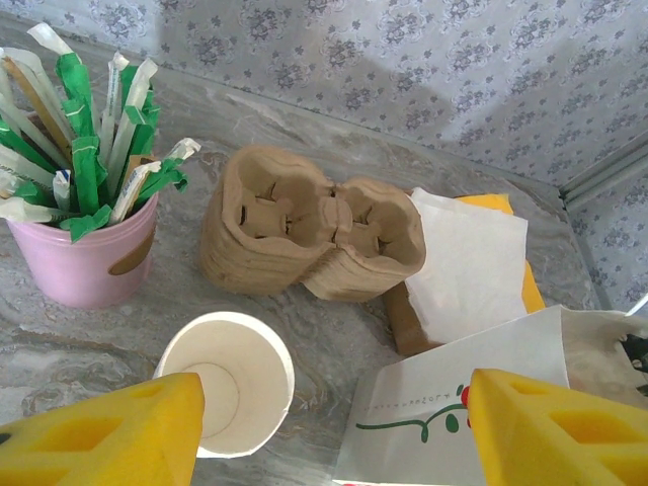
### Does the surface at [368, 215] lie beyond 20 cm of the camera? Format: JSON
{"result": true}

### Depth reading at the top cup seen at [225, 395], in cm? Format: JSON
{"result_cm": 34.4}

### The surface at [257, 86] is further than the surface at [14, 377] by how much, in cm? Format: JSON
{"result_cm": 27.8}

### depth of the surface at [108, 386]
In cm, please. Format: JSON
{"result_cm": 35.8}

### Tell me how far into the scene the surface at [587, 366] sits, measured from the camera. In cm, please. Format: JSON
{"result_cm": 27.1}

### how far apart the top cup seen at [225, 395] and the surface at [108, 386]
In cm, please. Format: JSON
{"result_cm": 11.1}

### the depth at the surface at [446, 124], in cm? Format: JSON
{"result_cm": 69.3}

### How far into the scene is the surface at [233, 174], counting from the camera, in cm? Format: JSON
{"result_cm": 33.6}

